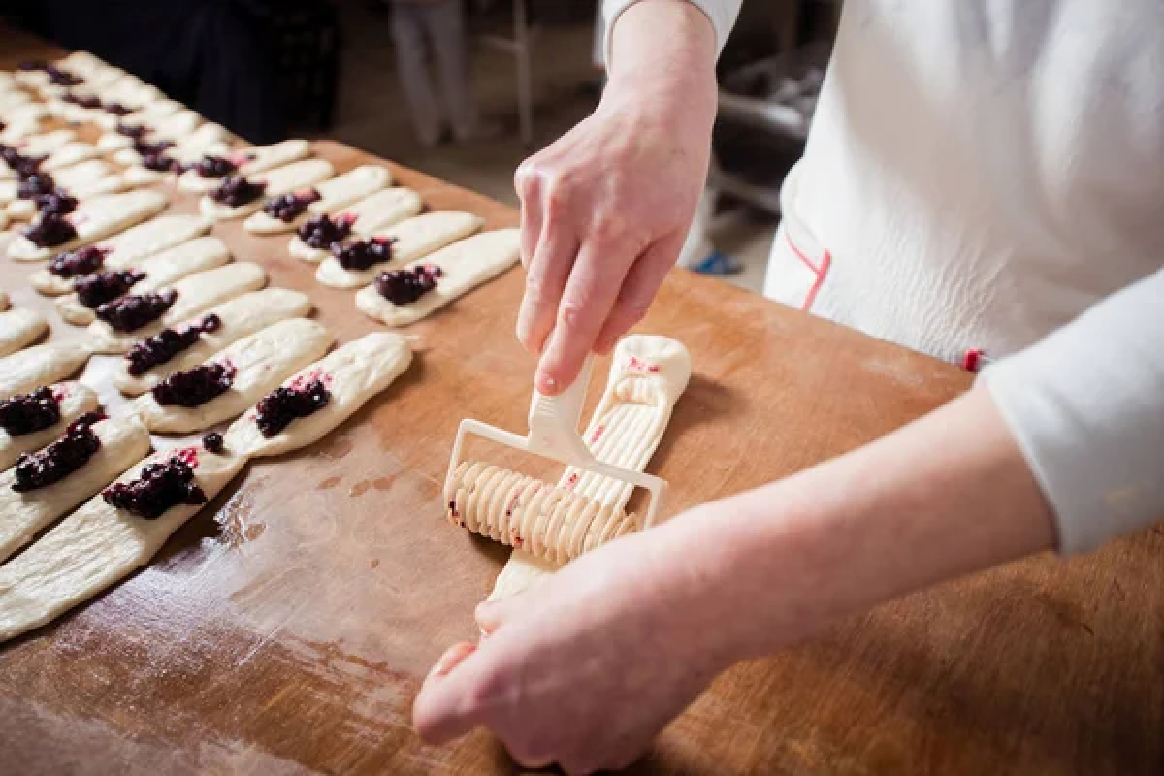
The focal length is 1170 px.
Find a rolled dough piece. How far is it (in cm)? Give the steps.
Location: (614, 445)
Edges: (511, 596), (674, 340)
Size in the image = √((674 − 511)² + (596 − 340)²) = 303 px
Actual size ≈ 17.5 cm
Distance from the camera = focal length × actual size / size in the image = 1170 × 17.5 / 303 = 67.6 cm
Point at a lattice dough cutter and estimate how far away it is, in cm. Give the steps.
Location: (561, 441)
Edges: (464, 420), (666, 482)
Size in the image = √((666 − 464)² + (482 − 420)²) = 211 px
Actual size ≈ 10.1 cm
Distance from the camera = focal length × actual size / size in the image = 1170 × 10.1 / 211 = 56.0 cm
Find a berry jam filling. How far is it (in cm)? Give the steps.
Location: (156, 489)
Edges: (105, 501), (194, 482)
Size in the image = √((194 − 105)² + (501 − 482)²) = 91 px
Actual size ≈ 4.8 cm
Distance from the camera = focal length × actual size / size in the image = 1170 × 4.8 / 91 = 61.7 cm
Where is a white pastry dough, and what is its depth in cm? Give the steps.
Location: (220, 338)
Edges: (117, 388), (303, 293)
Size in the image = √((303 − 117)² + (388 − 293)²) = 209 px
Actual size ≈ 13.9 cm
Distance from the camera = focal length × actual size / size in the image = 1170 × 13.9 / 209 = 77.8 cm
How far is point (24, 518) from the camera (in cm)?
62.5
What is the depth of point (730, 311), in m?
0.76
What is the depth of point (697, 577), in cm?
42.2
